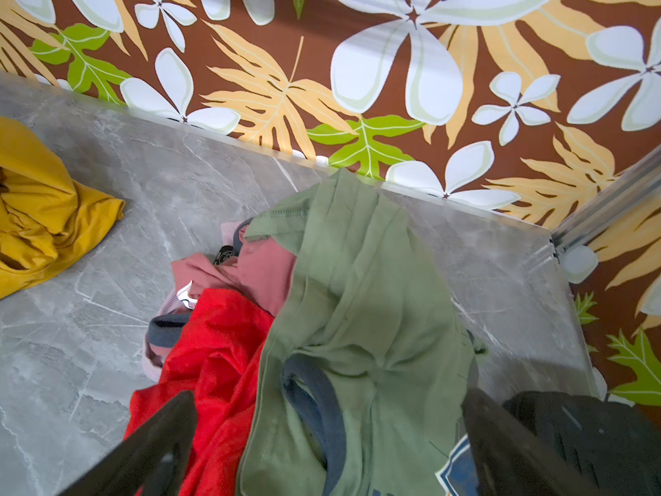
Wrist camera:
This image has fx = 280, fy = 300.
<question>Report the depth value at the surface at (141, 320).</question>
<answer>32 cm</answer>
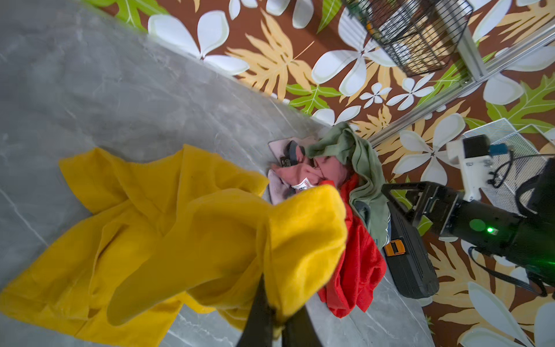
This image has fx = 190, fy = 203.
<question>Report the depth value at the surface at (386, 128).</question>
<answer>81 cm</answer>
